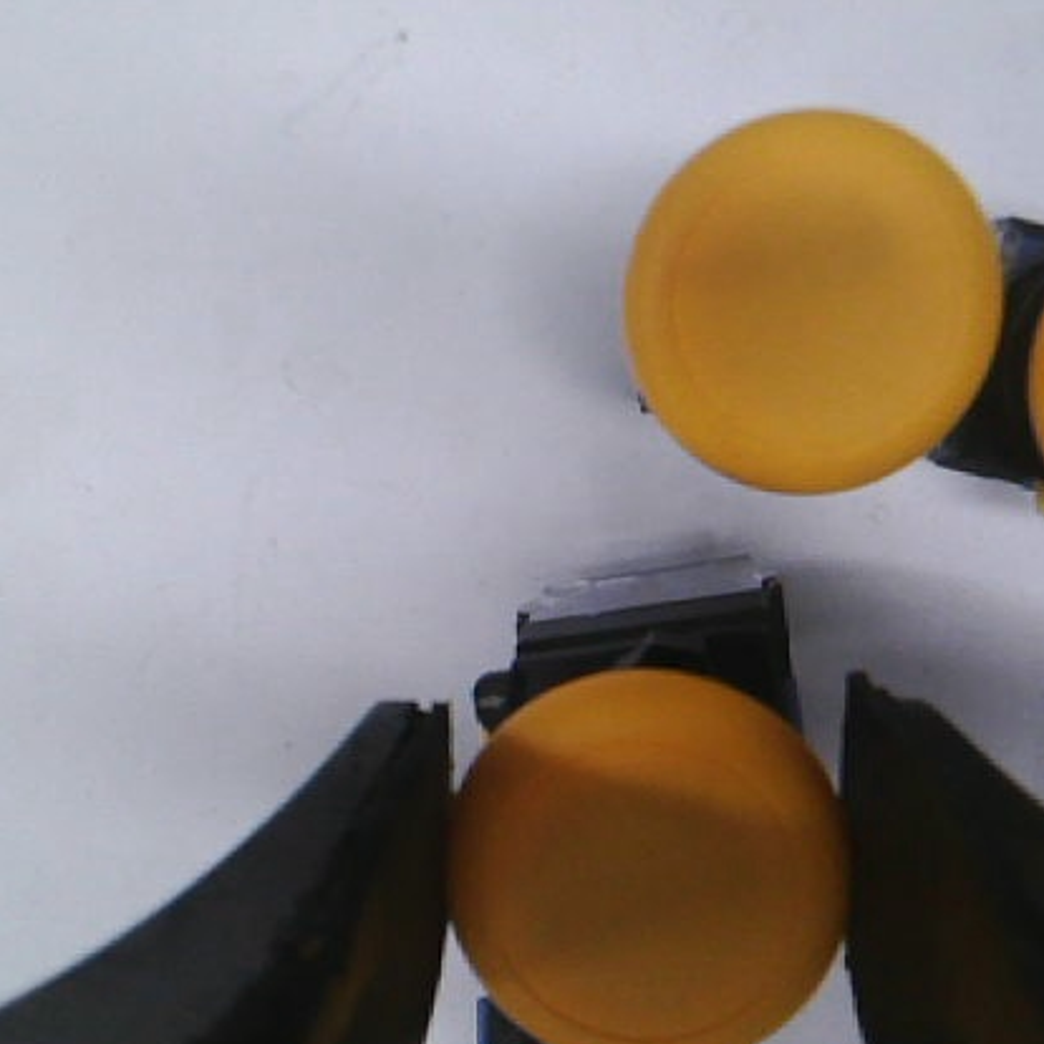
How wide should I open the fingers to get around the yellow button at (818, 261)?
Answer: 1.5 inches
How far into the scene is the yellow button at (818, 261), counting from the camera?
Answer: 4.8 inches
